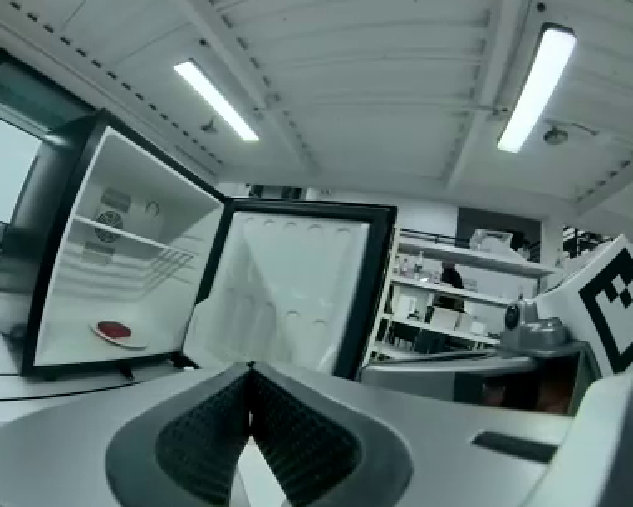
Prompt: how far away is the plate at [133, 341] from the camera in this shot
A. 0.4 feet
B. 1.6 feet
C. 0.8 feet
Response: B. 1.6 feet

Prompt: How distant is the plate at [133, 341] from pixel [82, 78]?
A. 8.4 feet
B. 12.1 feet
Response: B. 12.1 feet

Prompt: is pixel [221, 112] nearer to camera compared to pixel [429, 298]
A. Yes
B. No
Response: A. Yes

